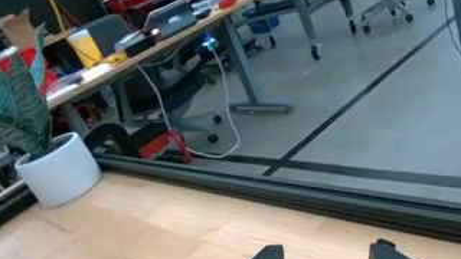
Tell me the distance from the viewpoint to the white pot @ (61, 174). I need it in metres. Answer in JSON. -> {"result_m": 0.653}
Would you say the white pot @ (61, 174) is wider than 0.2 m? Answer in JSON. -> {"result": false}
